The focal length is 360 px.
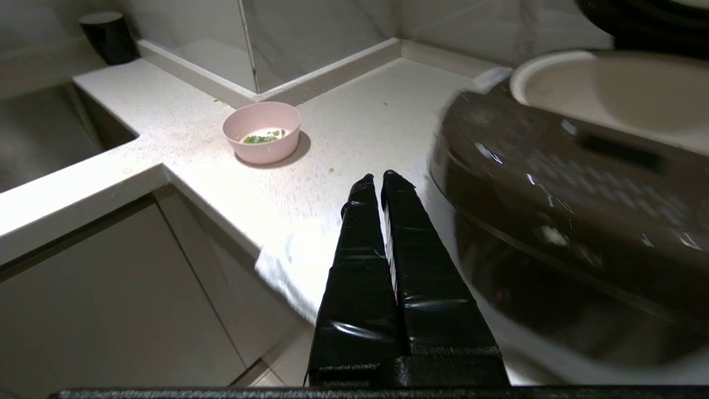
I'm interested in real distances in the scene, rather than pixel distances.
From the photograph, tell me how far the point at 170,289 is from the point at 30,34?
0.69 meters

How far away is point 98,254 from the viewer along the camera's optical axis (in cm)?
55.1

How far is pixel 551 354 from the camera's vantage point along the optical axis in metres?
0.27

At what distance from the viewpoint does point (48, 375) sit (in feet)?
1.90

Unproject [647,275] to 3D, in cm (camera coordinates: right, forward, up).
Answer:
(14.4, 17.4, -3.6)

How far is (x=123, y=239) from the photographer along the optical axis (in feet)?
1.87

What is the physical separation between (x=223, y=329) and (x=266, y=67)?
61.7 centimetres

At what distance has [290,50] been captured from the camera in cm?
62.3

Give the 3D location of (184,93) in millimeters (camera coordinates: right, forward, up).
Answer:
(-349, 720, 221)

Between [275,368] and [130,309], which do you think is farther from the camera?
[275,368]

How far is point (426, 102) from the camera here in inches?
26.39

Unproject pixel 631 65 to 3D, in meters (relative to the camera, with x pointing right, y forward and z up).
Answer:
(0.298, 0.381, 0.149)

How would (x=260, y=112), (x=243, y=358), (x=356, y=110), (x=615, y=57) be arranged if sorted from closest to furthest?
(x=615, y=57) < (x=260, y=112) < (x=356, y=110) < (x=243, y=358)

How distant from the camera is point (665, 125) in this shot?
0.39m

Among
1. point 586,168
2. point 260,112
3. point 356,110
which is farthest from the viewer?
point 356,110

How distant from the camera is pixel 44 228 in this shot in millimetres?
470

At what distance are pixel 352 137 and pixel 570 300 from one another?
42.7cm

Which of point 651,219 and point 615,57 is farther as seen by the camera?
point 615,57

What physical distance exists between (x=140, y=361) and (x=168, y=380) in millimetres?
113

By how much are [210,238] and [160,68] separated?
448mm

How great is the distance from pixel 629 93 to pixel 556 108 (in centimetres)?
7.7

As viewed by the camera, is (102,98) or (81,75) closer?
(102,98)

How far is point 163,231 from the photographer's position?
2.031 feet
